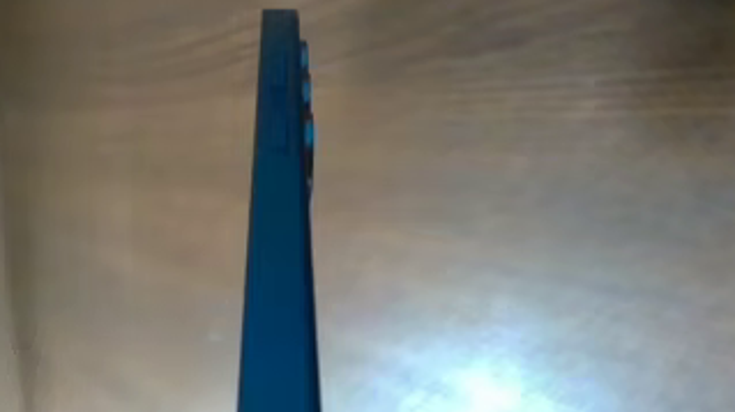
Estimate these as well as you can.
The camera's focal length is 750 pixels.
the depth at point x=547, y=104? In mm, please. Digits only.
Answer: 210
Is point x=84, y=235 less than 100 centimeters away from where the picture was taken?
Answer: yes
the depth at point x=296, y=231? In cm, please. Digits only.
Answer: 10.1
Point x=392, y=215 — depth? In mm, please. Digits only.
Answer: 263
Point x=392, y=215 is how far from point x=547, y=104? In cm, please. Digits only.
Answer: 7.3
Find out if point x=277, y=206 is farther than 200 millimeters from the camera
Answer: no
